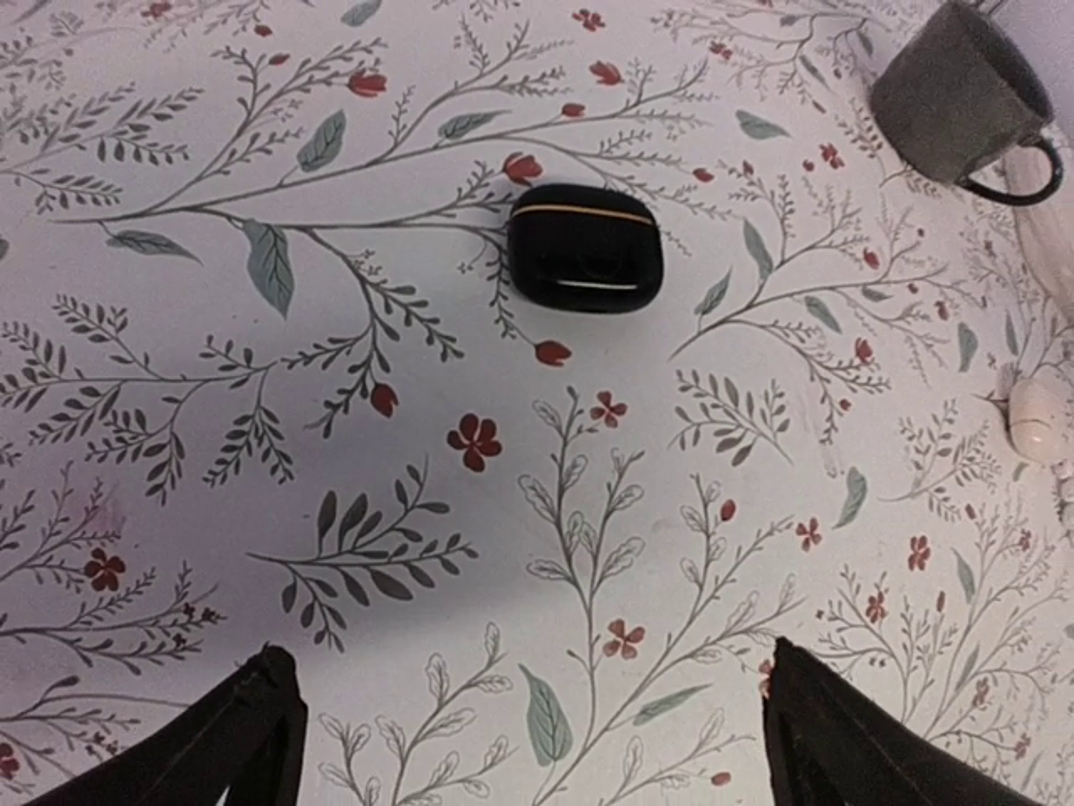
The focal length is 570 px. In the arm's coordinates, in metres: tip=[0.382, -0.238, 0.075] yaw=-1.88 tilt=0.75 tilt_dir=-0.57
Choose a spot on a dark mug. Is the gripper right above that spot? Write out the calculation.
Dark mug: at (960, 99)
Where the gripper would land: (478, 631)
Offset right in the picture ≈ 0.236 m
Offset up in the picture ≈ 0.234 m
Picture right, in the arm's axes = (cos(yaw), sin(yaw)) = (cos(-1.88), sin(-1.88)) = (-0.304, -0.953)
Picture up, in the arm's axes = (-sin(yaw), cos(yaw)) = (0.953, -0.304)
Move = offset right × picture right + offset up × picture up = 0.236 × (-0.304, -0.953) + 0.234 × (0.953, -0.304) = (0.151, -0.296) m
New position = tip + move = (0.382, -0.238) + (0.151, -0.296) = (0.533, -0.534) m
Distance to move = √(0.151² + (-0.296)²) = 0.332 m
Lined up (within 0.02 m)? 0.332 ≥ 0.02, so no
